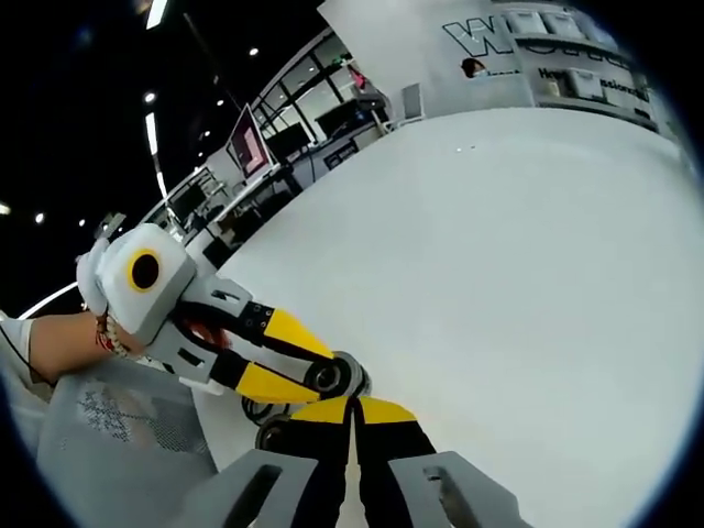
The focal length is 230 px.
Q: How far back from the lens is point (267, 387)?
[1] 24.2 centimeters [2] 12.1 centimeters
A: 2
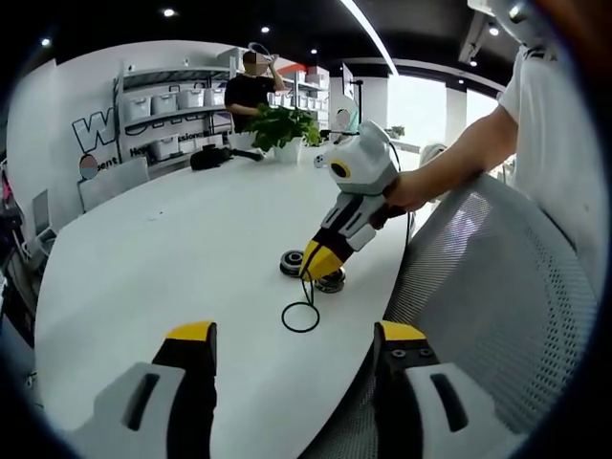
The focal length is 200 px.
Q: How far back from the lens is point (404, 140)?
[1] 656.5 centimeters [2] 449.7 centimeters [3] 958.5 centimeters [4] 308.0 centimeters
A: 2
